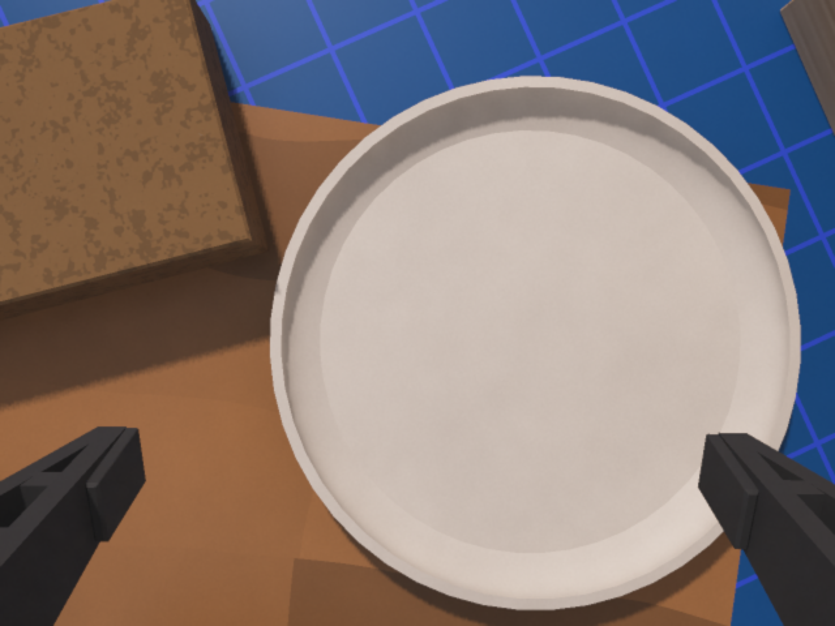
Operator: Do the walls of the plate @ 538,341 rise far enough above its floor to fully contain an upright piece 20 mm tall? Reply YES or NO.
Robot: NO
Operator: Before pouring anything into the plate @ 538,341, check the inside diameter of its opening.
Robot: 140 mm
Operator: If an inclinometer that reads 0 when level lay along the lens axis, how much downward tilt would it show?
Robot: 88 degrees
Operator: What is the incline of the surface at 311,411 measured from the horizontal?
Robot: 31 degrees
